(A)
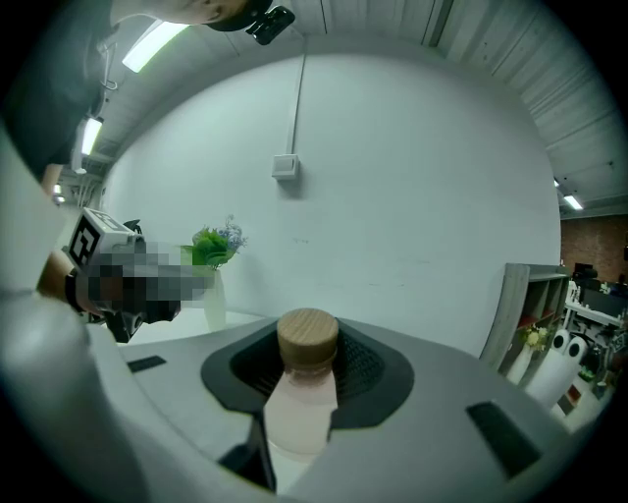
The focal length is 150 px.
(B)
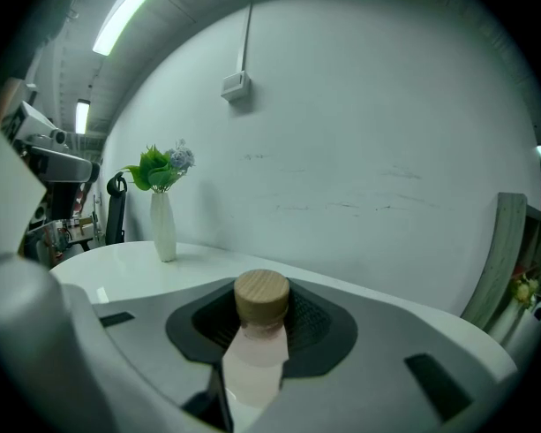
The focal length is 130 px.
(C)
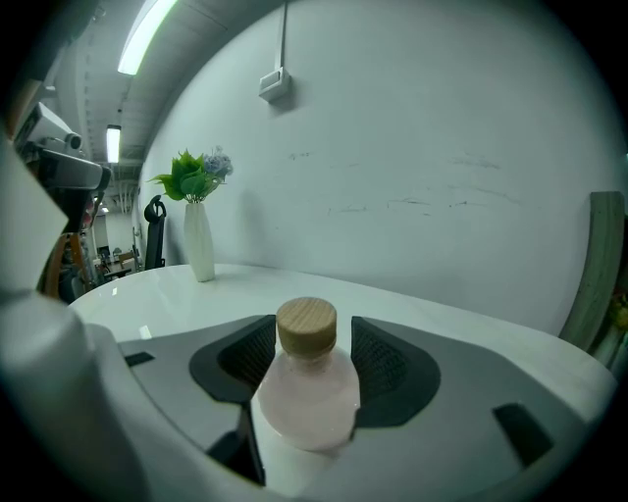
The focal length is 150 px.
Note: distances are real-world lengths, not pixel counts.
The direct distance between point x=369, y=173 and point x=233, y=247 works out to 0.505 m.
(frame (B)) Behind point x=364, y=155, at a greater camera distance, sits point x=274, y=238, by 0.114 m.
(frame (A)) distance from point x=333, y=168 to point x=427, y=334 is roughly 0.742 m
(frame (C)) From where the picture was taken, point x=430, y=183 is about 0.243 m away.
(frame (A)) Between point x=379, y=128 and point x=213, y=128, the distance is 0.833 m.
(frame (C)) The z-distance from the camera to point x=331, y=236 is 0.356 m.
